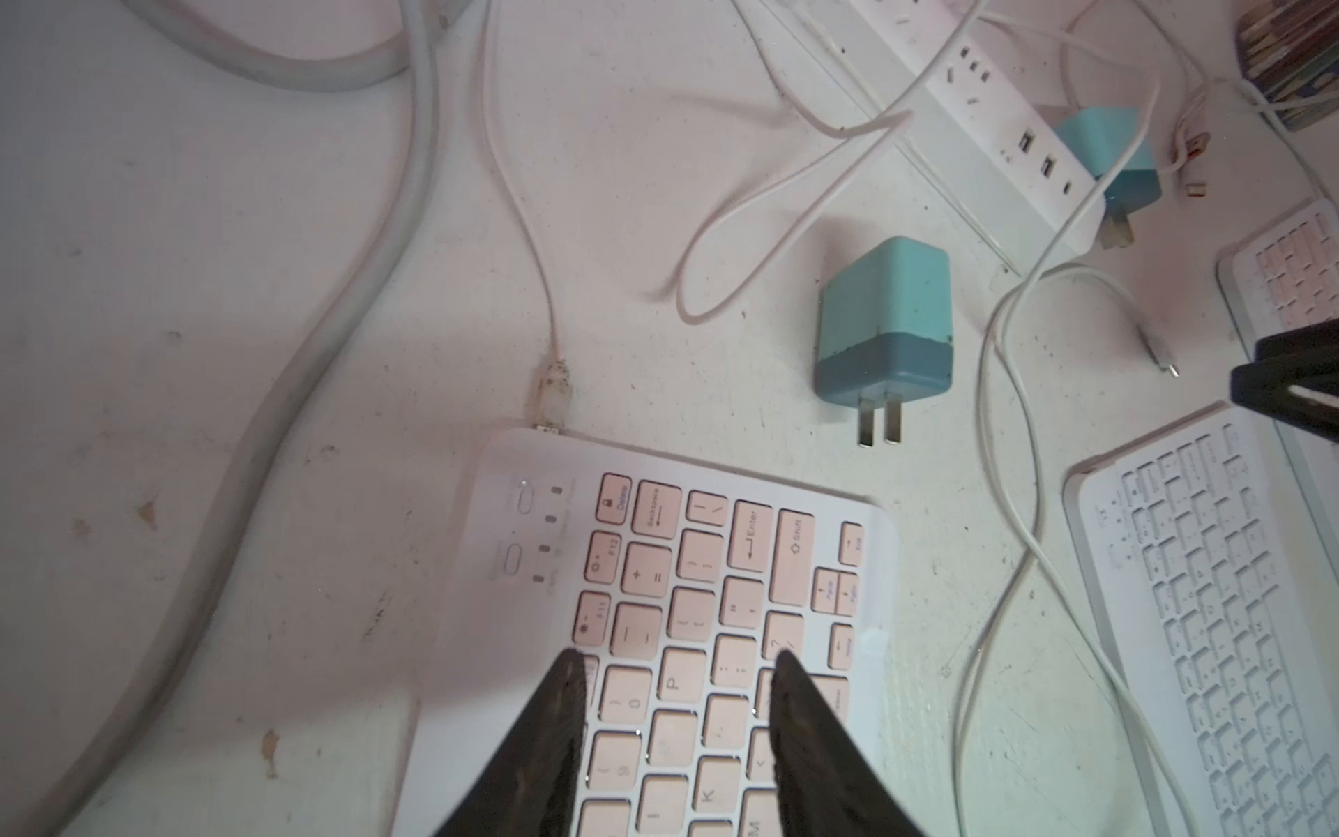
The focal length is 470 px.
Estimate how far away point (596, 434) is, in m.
0.15
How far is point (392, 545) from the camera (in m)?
0.13
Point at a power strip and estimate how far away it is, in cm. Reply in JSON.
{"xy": [983, 146], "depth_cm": 18.9}
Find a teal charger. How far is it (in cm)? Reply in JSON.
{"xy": [886, 315], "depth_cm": 14.7}
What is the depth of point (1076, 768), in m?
0.20
